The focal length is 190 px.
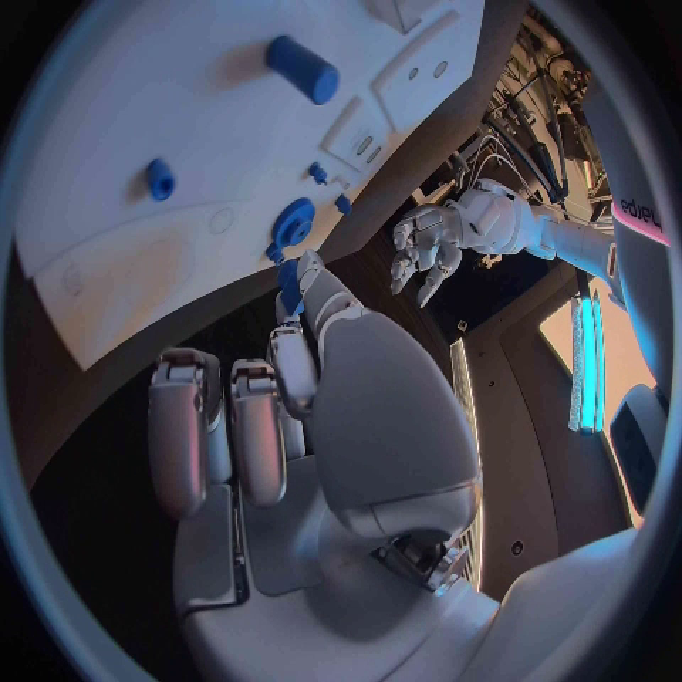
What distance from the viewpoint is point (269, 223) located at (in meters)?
0.19

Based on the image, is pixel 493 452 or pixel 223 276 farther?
pixel 493 452

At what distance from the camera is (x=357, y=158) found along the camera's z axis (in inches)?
7.36

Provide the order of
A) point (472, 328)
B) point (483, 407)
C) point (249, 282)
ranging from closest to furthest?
point (249, 282), point (483, 407), point (472, 328)

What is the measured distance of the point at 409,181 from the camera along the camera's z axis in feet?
1.45

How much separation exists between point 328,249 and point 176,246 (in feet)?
1.23

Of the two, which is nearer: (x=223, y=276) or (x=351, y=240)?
(x=223, y=276)

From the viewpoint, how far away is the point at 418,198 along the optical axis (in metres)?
1.33

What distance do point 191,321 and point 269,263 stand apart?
130 millimetres

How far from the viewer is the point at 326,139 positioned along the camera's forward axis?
0.458 feet

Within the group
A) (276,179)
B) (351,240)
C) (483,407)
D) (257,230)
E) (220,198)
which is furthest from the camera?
(483,407)

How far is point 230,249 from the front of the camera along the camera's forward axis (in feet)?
0.56

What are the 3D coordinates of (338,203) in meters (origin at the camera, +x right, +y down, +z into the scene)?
(0.005, -0.164, 0.258)

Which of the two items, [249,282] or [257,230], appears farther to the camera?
[249,282]

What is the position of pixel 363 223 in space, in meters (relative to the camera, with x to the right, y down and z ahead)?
(0.075, -0.258, 0.485)

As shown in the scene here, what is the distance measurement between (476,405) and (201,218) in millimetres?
2196

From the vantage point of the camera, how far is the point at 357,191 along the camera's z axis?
283 mm

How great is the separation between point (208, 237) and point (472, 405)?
2.20 meters

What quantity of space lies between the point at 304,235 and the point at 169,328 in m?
0.19

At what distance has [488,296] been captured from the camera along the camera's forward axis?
90.50 inches

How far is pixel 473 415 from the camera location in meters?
1.52

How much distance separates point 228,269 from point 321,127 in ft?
0.50

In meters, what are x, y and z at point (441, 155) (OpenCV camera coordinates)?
(0.305, -0.431, 0.405)
